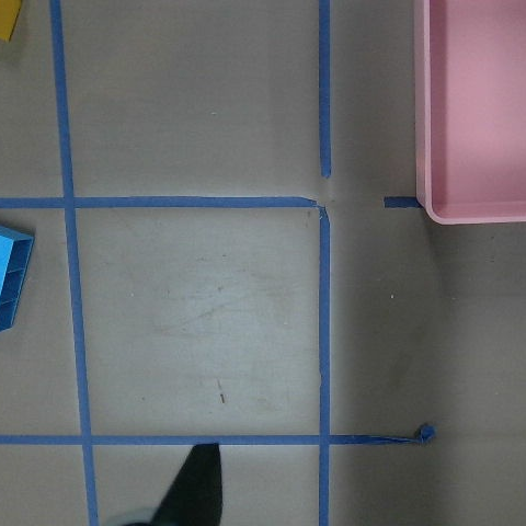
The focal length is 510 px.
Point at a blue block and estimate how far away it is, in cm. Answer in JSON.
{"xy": [9, 247], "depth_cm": 45.4}
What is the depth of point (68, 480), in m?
0.521
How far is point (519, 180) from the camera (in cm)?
47.5
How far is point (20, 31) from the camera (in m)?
0.455
